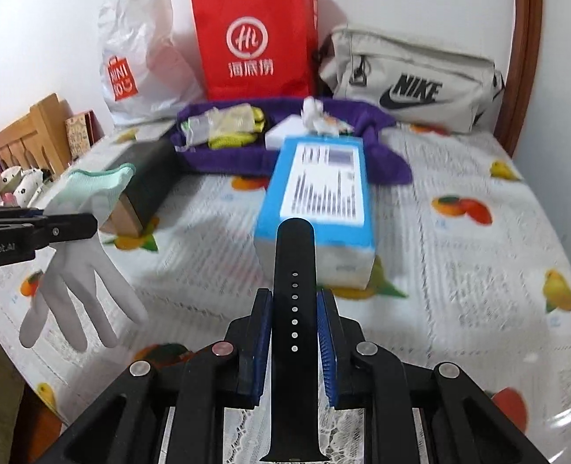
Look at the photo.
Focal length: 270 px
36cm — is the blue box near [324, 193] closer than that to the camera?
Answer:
yes
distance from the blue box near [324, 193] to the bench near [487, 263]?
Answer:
The real-world distance between the blue box near [324, 193] and the bench near [487, 263] is approximately 18.6cm.
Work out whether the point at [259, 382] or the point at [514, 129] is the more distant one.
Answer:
Out of the point at [259, 382] and the point at [514, 129], the one further from the camera is the point at [514, 129].
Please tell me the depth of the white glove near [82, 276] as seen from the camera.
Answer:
The white glove near [82, 276] lies at roughly 14.9cm from the camera.
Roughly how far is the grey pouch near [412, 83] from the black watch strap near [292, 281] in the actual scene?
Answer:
The segment joining the grey pouch near [412, 83] and the black watch strap near [292, 281] has a length of 44.7cm.
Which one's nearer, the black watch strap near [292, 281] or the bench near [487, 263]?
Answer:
Between the black watch strap near [292, 281] and the bench near [487, 263], the lens is nearest to the black watch strap.
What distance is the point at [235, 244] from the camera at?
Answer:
From the viewpoint of this photo, the point at [235, 244] is 26.6cm away.
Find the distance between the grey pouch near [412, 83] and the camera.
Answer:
Measured from the camera, the grey pouch near [412, 83] is 38.9cm away.
